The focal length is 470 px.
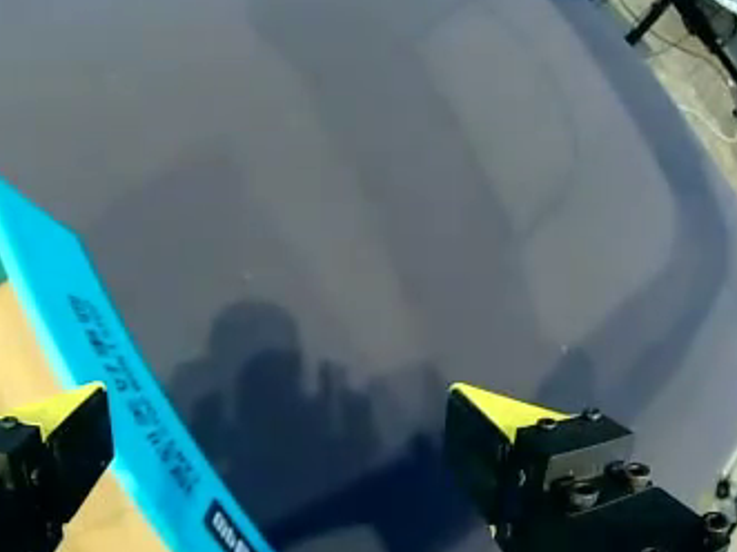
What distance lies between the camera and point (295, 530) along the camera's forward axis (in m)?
0.32

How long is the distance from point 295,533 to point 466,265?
0.814 ft

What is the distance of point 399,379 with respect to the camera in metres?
0.35

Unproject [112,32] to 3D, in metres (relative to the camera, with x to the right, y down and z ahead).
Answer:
(-0.243, -0.235, 0.362)

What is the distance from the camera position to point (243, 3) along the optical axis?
0.39m

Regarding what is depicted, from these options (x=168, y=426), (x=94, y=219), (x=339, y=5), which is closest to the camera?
(x=168, y=426)

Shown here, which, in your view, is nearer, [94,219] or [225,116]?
[94,219]

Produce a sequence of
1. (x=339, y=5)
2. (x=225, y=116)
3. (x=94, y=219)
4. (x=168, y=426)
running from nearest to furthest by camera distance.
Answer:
(x=168, y=426) < (x=94, y=219) < (x=225, y=116) < (x=339, y=5)

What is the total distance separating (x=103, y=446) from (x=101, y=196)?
297 millimetres

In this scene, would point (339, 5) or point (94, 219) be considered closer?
point (94, 219)

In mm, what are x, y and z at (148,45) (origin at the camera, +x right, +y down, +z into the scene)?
(-202, -215, 367)

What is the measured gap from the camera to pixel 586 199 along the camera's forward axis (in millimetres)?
420

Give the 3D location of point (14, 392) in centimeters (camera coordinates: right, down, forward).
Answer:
(-26.9, 10.4, 28.5)

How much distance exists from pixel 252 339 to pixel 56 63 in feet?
1.07

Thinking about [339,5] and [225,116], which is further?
[339,5]

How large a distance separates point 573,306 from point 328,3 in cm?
37.0

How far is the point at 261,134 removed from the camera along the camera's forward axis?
0.37 metres

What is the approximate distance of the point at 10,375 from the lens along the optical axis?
28.7 centimetres

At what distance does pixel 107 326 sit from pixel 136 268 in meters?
0.07

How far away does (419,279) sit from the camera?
371 mm

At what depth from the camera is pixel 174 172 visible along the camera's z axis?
34.9 centimetres

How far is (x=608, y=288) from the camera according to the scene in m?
0.41

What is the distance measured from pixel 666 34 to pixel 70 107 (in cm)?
233.4
